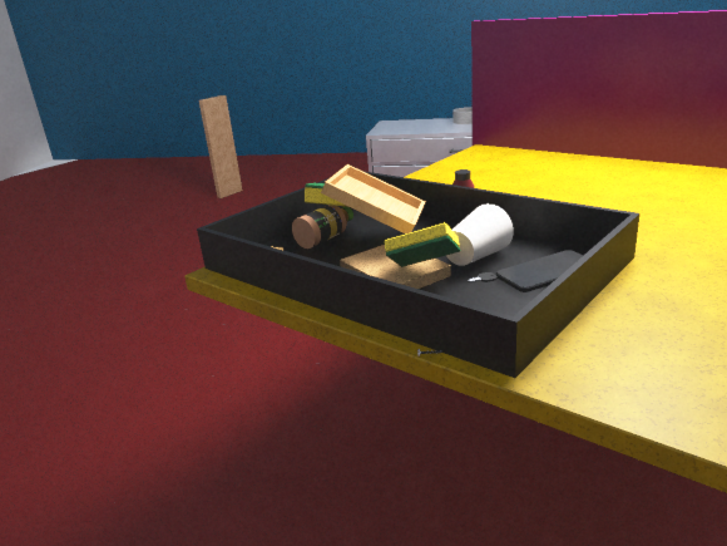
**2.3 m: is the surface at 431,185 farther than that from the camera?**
no

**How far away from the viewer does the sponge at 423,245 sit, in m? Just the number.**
0.874

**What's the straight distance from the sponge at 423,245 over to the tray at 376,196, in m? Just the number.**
0.242

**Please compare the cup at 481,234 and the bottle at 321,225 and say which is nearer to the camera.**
cup

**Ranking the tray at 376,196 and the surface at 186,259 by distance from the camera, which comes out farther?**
surface at 186,259

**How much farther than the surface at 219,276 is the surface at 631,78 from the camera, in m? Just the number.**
0.367

